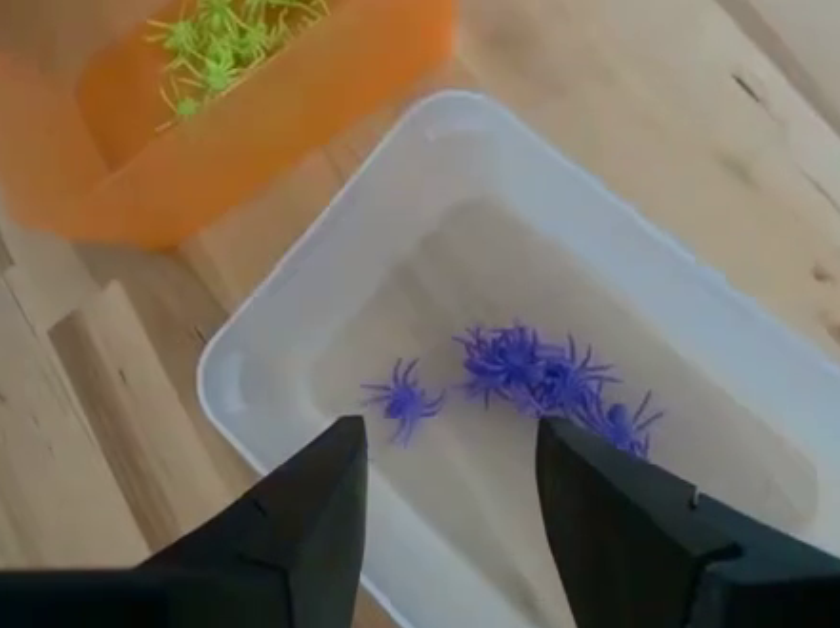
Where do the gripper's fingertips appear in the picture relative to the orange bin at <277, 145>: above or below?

below

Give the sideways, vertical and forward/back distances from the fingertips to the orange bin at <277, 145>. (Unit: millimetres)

left by 61 mm; up by 40 mm; forward by 158 mm

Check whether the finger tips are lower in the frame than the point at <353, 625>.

no

